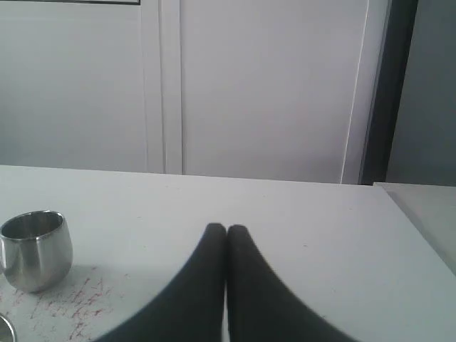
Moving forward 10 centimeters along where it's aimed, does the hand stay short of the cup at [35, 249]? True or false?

true

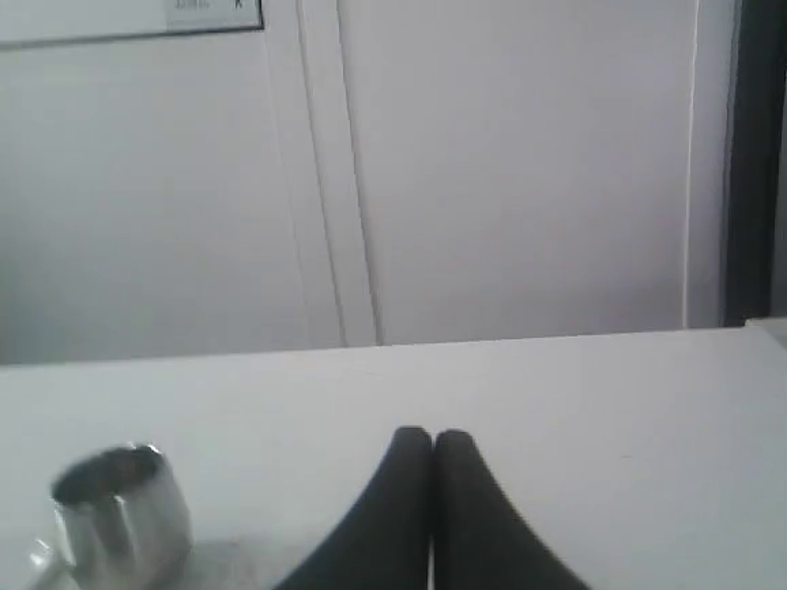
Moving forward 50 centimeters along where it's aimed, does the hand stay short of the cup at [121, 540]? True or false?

false

